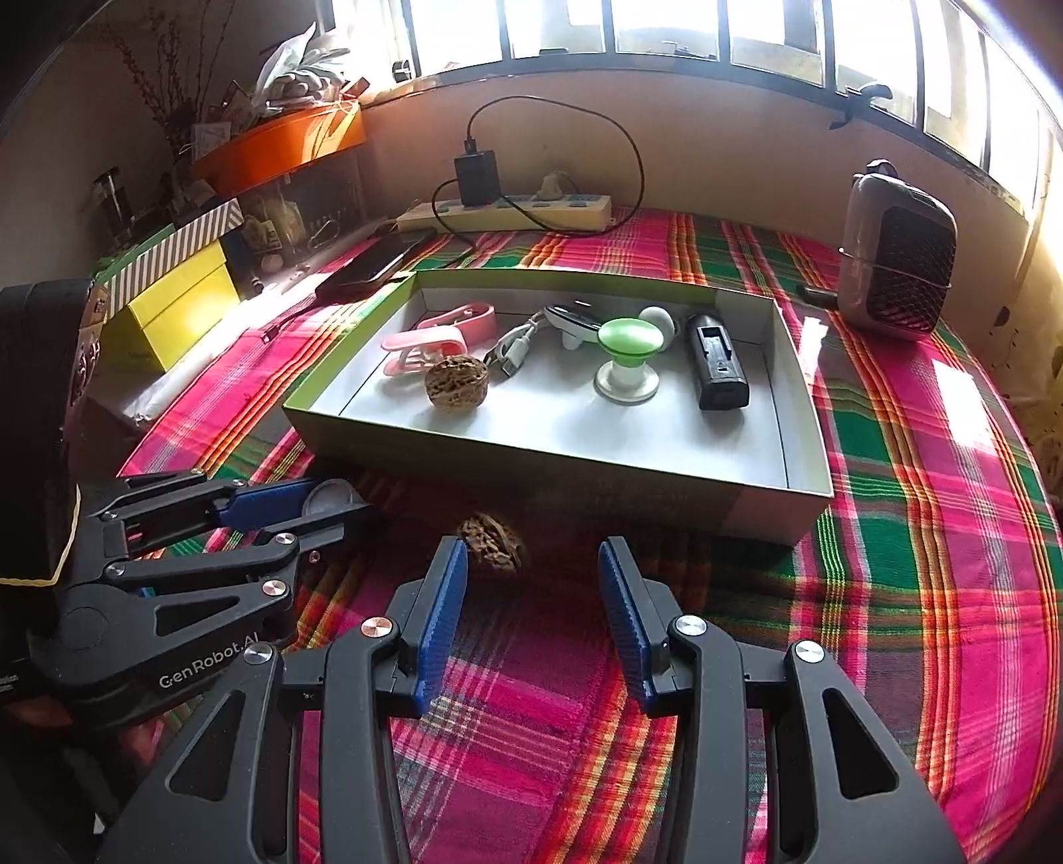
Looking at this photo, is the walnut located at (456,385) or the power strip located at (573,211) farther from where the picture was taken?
the power strip
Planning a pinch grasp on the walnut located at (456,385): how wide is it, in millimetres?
~31 millimetres
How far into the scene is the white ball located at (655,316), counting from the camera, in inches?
~8.4 inches
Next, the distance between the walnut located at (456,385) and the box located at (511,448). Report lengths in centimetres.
~6.4 centimetres
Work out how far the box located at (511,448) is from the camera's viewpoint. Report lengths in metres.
~0.143 metres
